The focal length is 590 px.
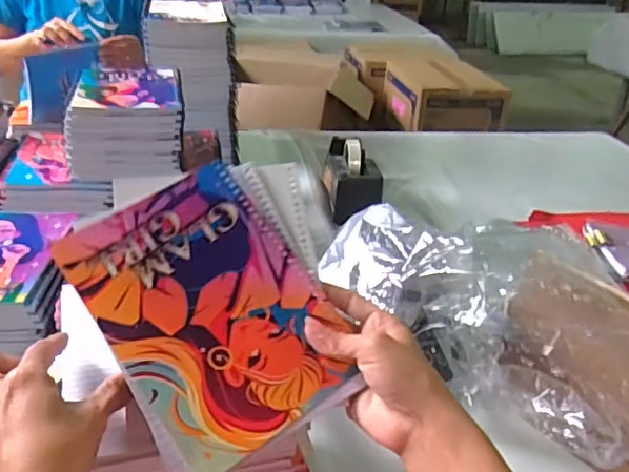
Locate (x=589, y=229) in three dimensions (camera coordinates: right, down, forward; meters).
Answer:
(0.439, -0.010, 0.962)

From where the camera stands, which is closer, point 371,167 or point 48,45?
point 371,167

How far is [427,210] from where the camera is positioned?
99.8 centimetres

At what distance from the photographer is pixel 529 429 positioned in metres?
0.619

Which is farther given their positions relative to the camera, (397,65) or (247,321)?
(397,65)

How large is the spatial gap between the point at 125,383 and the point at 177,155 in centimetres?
50.5

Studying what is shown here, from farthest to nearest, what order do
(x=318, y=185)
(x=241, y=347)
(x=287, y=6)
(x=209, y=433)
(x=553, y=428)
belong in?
(x=287, y=6), (x=318, y=185), (x=553, y=428), (x=241, y=347), (x=209, y=433)

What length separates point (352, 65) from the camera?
219.6 centimetres

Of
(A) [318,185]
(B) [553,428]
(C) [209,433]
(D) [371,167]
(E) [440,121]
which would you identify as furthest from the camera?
(E) [440,121]

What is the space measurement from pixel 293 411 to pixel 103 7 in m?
1.243

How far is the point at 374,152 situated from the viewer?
1.271 meters

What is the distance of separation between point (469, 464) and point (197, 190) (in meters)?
0.267

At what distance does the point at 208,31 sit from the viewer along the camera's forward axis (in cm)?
100.8

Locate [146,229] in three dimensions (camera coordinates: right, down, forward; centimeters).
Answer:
(-12.4, -0.5, 42.9)

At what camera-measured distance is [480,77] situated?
6.388ft

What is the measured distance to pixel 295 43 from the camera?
7.489ft

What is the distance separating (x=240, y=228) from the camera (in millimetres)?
445

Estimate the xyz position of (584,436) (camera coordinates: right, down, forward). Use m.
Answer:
(0.229, 0.171, 0.515)

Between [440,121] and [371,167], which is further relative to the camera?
[440,121]

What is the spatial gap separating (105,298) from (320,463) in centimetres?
29.2

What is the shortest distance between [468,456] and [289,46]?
213.0 cm

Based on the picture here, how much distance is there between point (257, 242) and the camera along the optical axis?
0.442 meters

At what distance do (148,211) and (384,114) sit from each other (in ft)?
6.030
